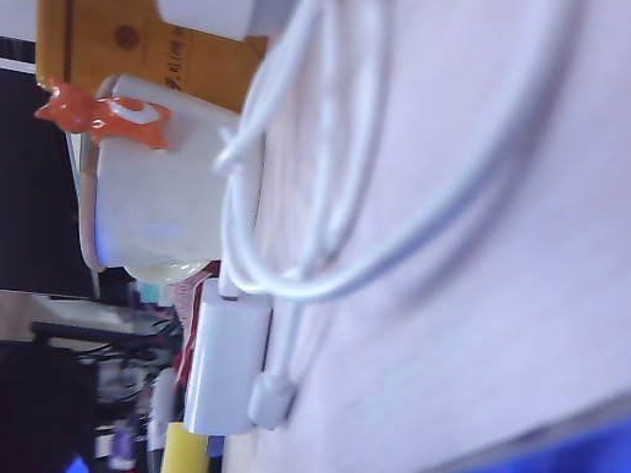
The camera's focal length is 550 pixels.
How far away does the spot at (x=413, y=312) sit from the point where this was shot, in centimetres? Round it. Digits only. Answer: 8
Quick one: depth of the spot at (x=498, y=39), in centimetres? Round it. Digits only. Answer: 6
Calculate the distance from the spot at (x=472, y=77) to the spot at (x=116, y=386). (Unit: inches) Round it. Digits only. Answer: 72
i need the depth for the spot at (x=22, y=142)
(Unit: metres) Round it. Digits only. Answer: 0.67
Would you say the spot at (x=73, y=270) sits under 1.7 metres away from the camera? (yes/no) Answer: yes
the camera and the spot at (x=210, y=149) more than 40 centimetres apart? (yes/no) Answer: no
